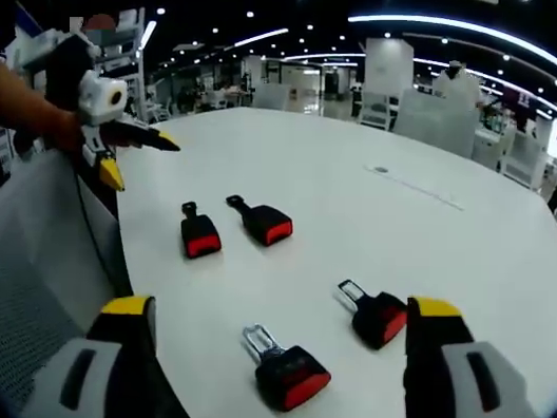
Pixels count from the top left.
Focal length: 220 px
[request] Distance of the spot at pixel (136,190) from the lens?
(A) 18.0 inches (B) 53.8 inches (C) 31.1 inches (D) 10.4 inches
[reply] A
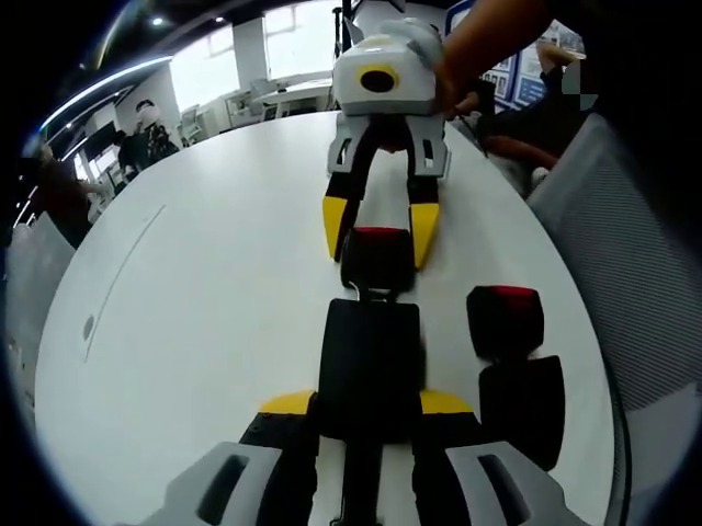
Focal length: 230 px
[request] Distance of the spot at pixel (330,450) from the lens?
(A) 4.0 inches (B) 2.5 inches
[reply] A
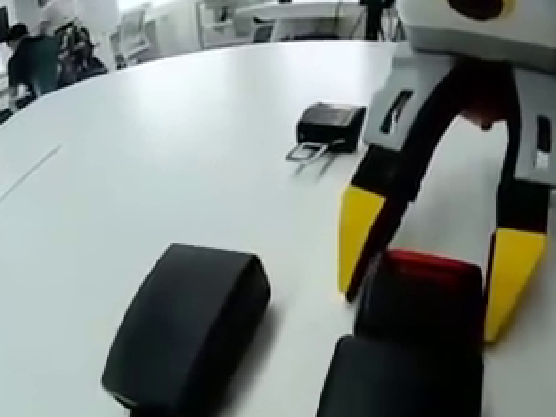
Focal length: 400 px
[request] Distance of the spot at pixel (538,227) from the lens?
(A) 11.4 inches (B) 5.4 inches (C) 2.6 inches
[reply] B
